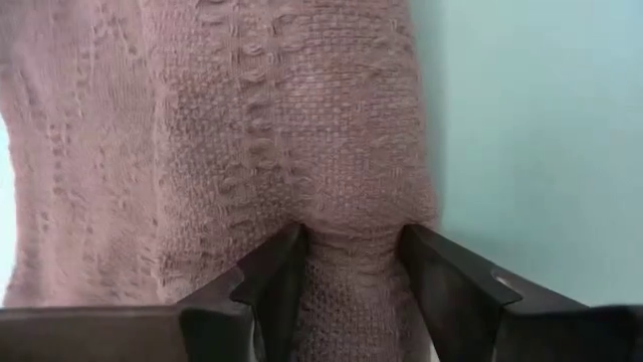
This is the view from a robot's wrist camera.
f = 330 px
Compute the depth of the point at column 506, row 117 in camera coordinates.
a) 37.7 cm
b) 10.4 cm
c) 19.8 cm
b) 10.4 cm

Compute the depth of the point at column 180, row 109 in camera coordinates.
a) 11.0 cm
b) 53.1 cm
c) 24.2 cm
a) 11.0 cm

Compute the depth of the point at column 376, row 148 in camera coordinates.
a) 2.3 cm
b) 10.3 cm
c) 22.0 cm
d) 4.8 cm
b) 10.3 cm

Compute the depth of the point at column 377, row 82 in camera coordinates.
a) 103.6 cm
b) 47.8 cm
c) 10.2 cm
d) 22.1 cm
c) 10.2 cm

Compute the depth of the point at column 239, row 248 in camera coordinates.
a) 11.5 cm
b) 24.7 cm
a) 11.5 cm

